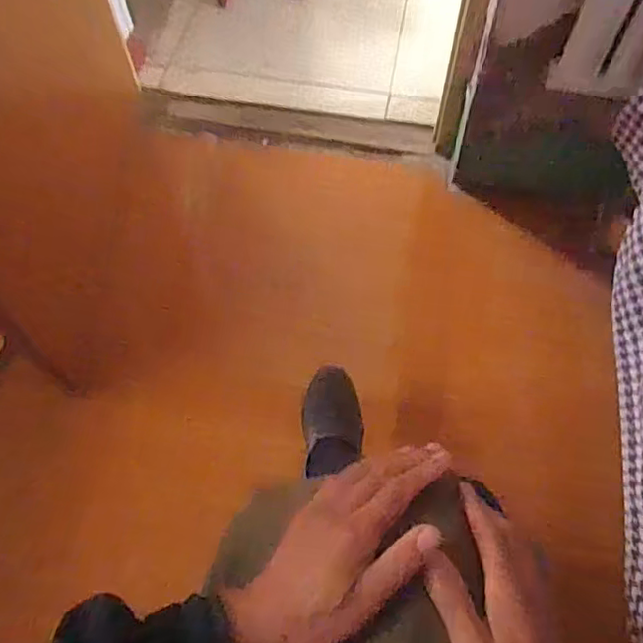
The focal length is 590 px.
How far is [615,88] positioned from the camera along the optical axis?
3.271 ft

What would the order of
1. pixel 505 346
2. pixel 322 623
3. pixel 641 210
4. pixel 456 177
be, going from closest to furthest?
pixel 322 623
pixel 641 210
pixel 505 346
pixel 456 177

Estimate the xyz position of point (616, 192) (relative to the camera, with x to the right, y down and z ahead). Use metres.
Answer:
(0.543, -0.237, 1.064)

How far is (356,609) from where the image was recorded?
0.373 m

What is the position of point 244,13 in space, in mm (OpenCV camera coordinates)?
(-210, -857, 1641)

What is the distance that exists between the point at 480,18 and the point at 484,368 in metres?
0.665

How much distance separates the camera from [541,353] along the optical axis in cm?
115.0

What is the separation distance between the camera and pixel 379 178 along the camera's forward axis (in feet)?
4.687

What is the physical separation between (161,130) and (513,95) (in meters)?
0.776

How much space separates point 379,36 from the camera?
1599 mm

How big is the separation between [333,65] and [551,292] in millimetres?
859

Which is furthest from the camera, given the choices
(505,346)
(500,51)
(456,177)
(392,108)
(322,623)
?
(392,108)

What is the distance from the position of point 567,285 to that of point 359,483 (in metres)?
0.928

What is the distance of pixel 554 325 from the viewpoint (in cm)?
117.4

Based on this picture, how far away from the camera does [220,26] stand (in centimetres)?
161.5

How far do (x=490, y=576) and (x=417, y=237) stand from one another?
42.84 inches

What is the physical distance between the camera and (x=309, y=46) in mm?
1616

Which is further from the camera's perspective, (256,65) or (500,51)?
(256,65)

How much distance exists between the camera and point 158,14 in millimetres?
1564

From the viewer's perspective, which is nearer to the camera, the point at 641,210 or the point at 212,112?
the point at 641,210

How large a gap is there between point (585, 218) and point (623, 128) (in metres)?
0.204

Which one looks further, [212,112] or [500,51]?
[212,112]

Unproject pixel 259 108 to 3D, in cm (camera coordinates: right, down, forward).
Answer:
(-15.1, -52.8, 146.7)
